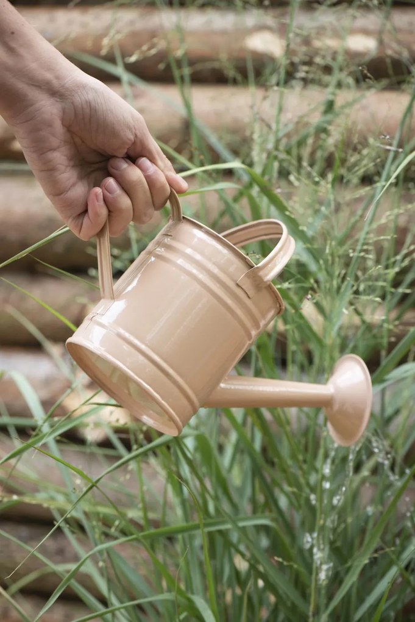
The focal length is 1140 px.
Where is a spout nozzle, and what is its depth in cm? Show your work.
Location: (350, 400)
Edges: (345, 446), (353, 355)
Size in pixels = sqrt((353 - 345)^2 + (446 - 355)^2) = 91 px
Physical size: about 6.0 cm
Depth = focal length * physical size / size in pixels = 1140 * 6.0 / 91 = 75.2 cm
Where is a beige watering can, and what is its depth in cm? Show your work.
Location: (200, 330)
Edges: (101, 293), (370, 395)
Size in pixels = sqrt((370 - 101)^2 + (395 - 293)^2) = 288 px
Physical size: about 16.8 cm
Depth = focal length * physical size / size in pixels = 1140 * 16.8 / 288 = 66.5 cm
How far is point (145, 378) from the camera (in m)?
0.646
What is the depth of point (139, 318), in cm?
65.3
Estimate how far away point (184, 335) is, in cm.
65.4
